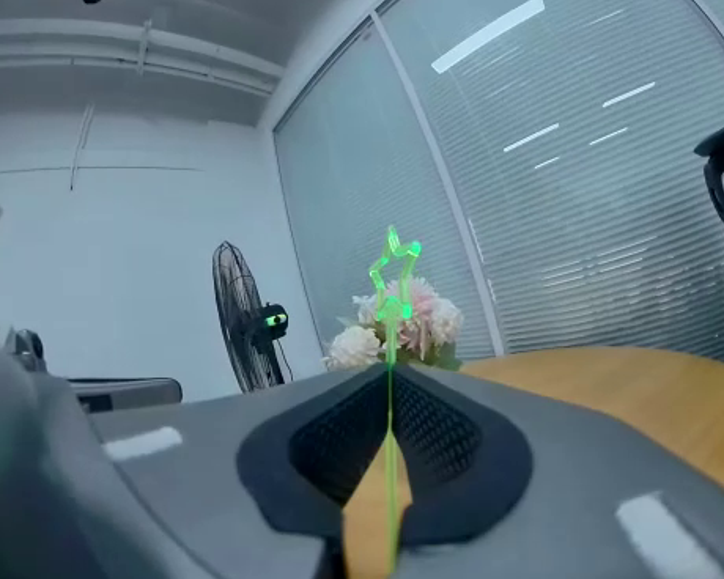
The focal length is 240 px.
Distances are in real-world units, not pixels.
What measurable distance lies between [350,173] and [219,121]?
1474 mm

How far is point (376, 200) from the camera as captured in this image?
3.282 feet

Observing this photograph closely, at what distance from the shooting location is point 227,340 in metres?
1.29

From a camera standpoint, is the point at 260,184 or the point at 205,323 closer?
the point at 205,323

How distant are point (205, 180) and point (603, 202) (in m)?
2.15

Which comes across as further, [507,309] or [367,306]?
[507,309]

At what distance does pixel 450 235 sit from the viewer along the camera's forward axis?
2.612 feet

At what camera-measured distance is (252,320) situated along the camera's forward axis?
1045 millimetres

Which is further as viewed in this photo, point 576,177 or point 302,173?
point 302,173

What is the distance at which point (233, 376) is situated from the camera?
1.41 metres

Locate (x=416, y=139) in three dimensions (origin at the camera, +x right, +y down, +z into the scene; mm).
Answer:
(206, -583, 792)

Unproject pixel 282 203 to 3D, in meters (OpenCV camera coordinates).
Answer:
(-0.577, -0.592, 1.591)

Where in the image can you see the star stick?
[391,457]

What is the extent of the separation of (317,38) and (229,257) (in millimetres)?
1500

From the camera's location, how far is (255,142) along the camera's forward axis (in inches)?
67.85

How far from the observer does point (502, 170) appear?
61.0 cm

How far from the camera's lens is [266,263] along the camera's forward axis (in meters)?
1.57

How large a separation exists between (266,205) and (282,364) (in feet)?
3.73
